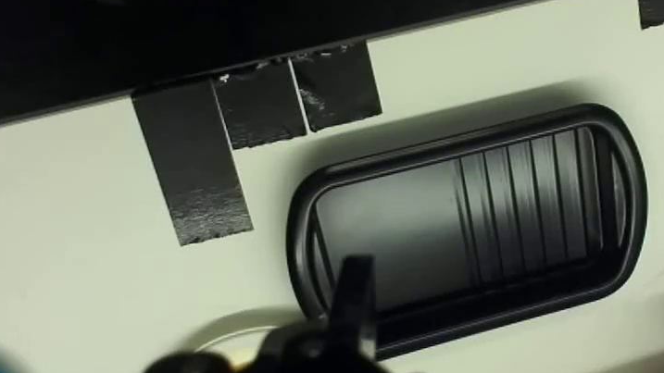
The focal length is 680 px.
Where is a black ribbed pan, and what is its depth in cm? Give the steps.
Pixel: (421, 230)
Opposite edges: (289, 278), (646, 192)
Apparent size = sqrt((646 - 289)^2 + (278 - 192)^2) = 367 px
Real size ≈ 25.6 cm
Depth = focal length * real size / apparent size = 680 * 25.6 / 367 = 47.4 cm
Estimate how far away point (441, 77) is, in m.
0.453
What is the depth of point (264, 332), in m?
0.497
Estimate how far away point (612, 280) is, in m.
0.504
